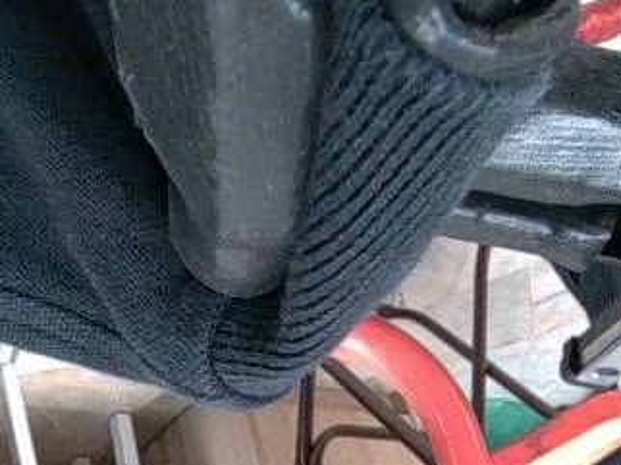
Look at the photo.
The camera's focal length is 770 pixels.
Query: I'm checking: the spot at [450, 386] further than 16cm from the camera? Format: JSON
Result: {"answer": false}
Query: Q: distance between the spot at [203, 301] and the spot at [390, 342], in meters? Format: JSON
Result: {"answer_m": 0.029}
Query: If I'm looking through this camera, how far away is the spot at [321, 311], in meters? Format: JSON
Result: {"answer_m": 0.074}
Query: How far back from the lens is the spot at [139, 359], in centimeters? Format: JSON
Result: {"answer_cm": 8.9}
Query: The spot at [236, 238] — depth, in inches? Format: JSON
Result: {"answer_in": 2.8}
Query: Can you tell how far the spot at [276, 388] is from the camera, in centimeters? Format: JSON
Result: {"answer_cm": 8.5}
